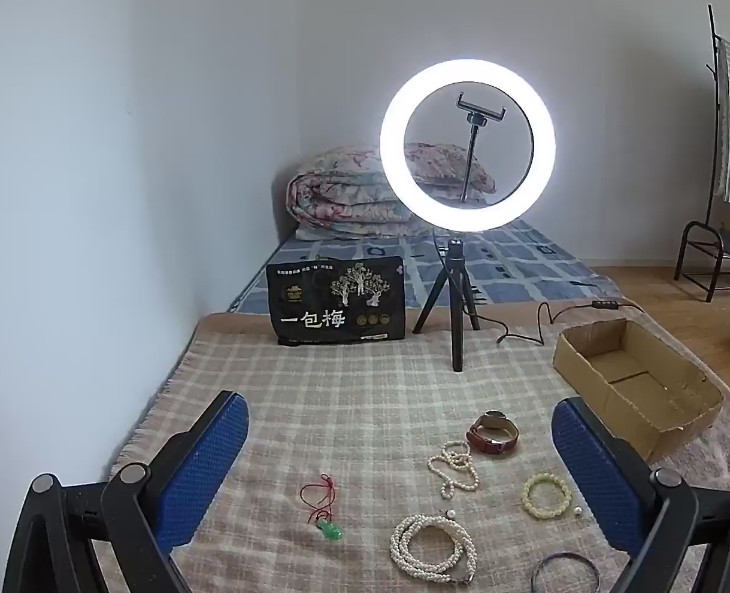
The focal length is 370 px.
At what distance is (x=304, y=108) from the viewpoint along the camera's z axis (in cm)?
154.8

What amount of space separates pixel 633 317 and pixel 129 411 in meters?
0.953

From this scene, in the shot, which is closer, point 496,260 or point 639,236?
point 496,260

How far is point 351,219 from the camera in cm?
126.6

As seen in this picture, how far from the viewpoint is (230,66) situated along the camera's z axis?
752mm

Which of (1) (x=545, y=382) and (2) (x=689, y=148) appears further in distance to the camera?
(2) (x=689, y=148)

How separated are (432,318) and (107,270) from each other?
1.877ft

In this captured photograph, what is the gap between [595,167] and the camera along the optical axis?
158.6 cm

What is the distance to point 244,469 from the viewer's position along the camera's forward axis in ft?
1.259

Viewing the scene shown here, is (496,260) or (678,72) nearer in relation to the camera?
(496,260)

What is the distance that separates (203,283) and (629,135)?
6.855 feet

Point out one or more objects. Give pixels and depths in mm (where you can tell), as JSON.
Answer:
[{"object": "black snack bag", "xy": [335, 300], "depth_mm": 624}, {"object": "plaid blanket", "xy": [335, 393], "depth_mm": 521}, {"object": "yellow bead bracelet", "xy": [546, 494]}, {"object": "open cardboard box", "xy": [635, 387], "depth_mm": 445}, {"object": "coiled pearl necklace", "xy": [432, 548]}, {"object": "dark bangle", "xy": [566, 581]}]

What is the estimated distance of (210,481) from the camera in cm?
8.6

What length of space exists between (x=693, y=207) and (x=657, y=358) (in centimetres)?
205.3

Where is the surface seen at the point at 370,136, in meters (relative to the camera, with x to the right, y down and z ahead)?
(0.018, -0.742, 1.605)

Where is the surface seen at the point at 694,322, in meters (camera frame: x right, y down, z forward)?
(1.459, 0.123, 1.154)

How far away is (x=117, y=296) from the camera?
1.430 ft

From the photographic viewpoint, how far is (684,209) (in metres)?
1.596
